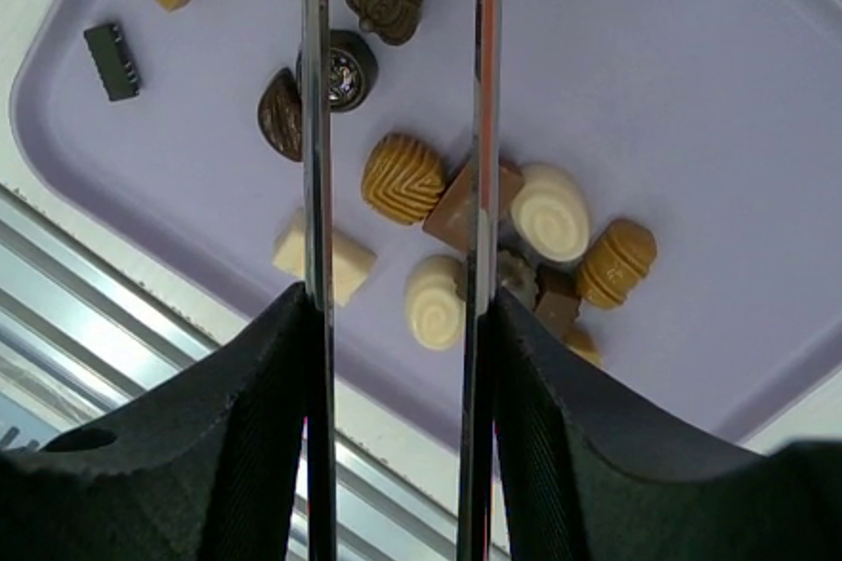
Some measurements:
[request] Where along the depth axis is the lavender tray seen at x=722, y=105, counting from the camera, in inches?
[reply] Maybe 10.1 inches.
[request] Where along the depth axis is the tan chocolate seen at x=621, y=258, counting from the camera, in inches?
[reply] Maybe 10.6 inches.
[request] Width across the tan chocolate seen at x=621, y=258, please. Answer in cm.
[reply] It's about 2.0 centimetres across.
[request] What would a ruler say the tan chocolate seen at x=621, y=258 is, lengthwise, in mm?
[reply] Maybe 33 millimetres.
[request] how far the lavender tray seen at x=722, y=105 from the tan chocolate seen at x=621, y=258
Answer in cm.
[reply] I'd say 6.3 centimetres.
